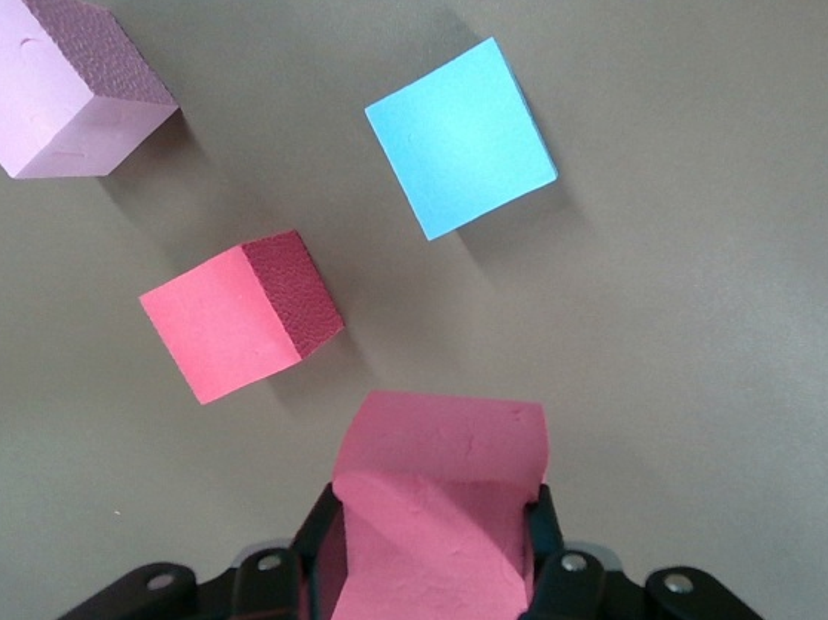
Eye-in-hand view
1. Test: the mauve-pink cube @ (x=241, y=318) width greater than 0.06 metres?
Yes
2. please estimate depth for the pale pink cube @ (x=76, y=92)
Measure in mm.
Approximately 249 millimetres.
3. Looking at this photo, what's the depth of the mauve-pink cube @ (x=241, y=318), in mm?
It's roughly 265 millimetres from the lens.
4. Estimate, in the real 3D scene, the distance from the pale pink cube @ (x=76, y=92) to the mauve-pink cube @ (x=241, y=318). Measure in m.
That's roughly 0.120 metres.
